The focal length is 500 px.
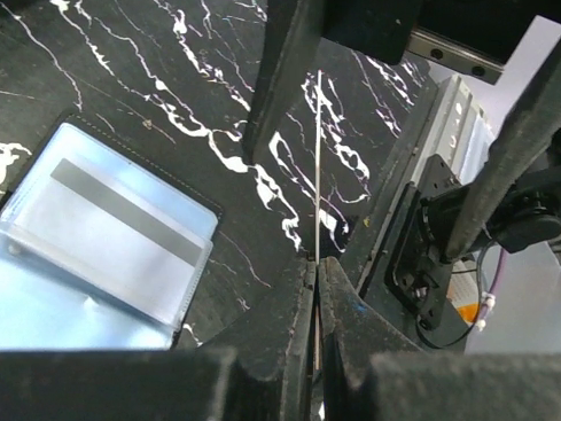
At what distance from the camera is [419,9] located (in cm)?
19.1

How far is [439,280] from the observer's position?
1.456 ft

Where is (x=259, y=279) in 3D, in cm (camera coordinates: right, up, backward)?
(-1.2, -4.4, -31.7)

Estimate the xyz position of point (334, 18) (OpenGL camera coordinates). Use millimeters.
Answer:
(23, 81, -207)

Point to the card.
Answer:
(317, 154)

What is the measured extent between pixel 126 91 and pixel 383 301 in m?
0.25

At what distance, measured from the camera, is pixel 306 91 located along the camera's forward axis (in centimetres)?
42.2

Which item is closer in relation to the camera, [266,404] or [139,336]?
[266,404]

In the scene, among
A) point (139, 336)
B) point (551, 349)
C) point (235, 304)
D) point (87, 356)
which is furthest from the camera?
point (551, 349)

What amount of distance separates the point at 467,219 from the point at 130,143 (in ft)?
0.64

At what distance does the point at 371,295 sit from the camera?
15.31 inches

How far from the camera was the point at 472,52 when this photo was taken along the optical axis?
0.21 metres

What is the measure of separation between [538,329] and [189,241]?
0.48m

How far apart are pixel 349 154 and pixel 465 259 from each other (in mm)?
180

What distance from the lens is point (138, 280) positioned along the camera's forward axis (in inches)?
9.91

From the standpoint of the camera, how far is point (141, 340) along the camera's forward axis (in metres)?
0.24

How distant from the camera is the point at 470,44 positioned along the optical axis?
204mm

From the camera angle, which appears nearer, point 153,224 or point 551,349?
point 153,224
